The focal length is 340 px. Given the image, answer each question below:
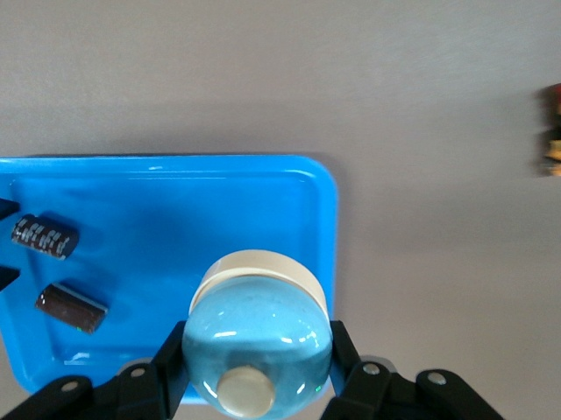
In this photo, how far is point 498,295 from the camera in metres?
0.345

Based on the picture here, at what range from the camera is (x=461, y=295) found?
1.135 ft

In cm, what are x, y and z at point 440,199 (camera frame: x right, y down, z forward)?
(14.8, -1.1, 31.6)

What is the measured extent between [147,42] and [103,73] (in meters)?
0.048

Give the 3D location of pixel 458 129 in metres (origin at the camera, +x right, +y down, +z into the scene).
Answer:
(0.155, -0.072, 0.296)

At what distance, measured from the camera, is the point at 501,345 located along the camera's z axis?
1.190 ft

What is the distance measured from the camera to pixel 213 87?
293 millimetres

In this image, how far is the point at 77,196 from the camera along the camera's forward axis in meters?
0.324

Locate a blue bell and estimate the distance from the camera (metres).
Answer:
[253, 340], 0.113 metres

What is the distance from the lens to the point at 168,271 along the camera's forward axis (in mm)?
344

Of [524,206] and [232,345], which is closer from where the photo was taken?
[232,345]

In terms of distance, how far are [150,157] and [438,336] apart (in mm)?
341

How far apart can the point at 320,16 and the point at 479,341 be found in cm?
36.1

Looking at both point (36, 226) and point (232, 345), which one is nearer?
point (232, 345)

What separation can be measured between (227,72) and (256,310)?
234mm

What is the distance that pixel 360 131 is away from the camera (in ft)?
0.984

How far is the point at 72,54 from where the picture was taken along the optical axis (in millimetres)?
288
